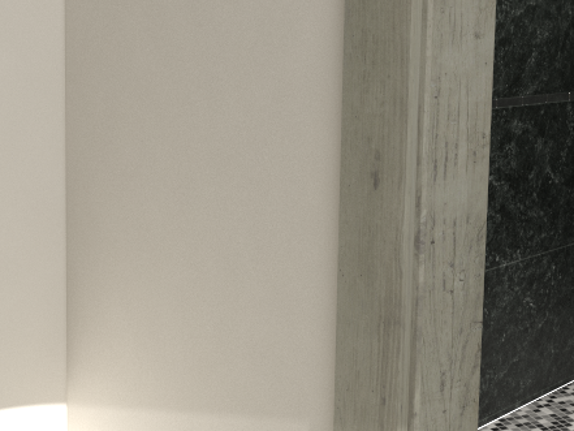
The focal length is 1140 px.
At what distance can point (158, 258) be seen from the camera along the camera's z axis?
2.17 meters

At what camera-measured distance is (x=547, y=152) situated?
3768mm

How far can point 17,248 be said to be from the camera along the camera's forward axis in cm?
240

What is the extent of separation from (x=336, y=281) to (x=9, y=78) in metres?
0.91

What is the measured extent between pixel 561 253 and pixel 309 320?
232 cm

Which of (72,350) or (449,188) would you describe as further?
(72,350)

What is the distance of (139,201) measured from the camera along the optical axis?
86.9 inches

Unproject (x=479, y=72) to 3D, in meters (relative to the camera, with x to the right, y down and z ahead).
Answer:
(0.27, -0.20, 1.60)

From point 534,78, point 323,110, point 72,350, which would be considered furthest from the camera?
point 534,78

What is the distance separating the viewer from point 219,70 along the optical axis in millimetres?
1941

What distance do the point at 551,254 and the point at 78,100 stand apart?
6.69 feet

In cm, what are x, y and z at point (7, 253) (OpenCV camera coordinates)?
(-53, 7, 238)

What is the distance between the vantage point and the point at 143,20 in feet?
6.98

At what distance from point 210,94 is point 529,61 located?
1892 mm

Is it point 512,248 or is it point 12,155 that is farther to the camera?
point 512,248

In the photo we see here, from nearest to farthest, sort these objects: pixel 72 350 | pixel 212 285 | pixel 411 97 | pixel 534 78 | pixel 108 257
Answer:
pixel 411 97, pixel 212 285, pixel 108 257, pixel 72 350, pixel 534 78

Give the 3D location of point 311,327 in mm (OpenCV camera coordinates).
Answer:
(40, 173, 1800)

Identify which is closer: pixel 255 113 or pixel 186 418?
pixel 255 113

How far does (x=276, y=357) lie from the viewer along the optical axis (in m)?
1.89

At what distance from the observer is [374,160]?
1.61 metres

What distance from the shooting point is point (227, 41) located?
1913mm

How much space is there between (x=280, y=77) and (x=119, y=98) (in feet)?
1.73

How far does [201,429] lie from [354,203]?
2.11ft
